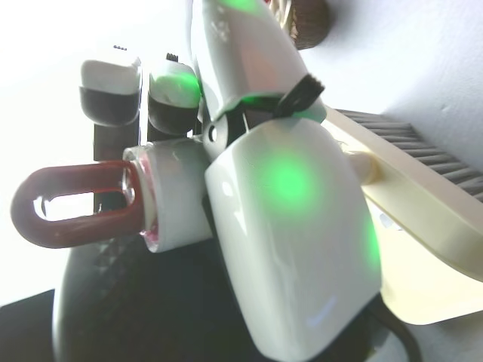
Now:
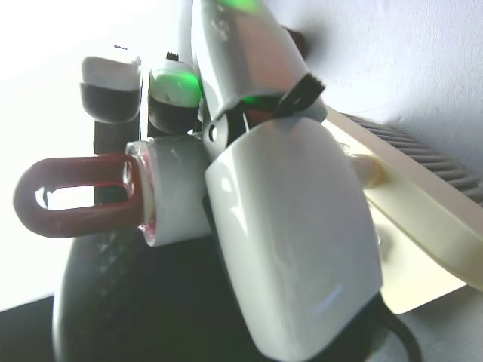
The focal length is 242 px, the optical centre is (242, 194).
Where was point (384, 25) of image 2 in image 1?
out of view
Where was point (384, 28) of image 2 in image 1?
out of view
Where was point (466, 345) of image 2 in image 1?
out of view
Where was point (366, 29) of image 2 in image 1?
out of view
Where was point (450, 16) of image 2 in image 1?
out of view
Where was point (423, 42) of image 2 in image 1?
out of view
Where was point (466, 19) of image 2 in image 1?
out of view
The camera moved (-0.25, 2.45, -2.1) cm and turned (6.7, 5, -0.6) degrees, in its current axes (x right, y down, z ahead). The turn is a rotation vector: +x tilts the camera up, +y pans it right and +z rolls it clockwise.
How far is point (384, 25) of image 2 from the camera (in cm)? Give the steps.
Match in image 1: out of view, so can't triangulate
Depth: about 20.0 cm
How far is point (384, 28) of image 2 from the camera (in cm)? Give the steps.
Match in image 1: out of view, so can't triangulate
Depth: about 20.0 cm
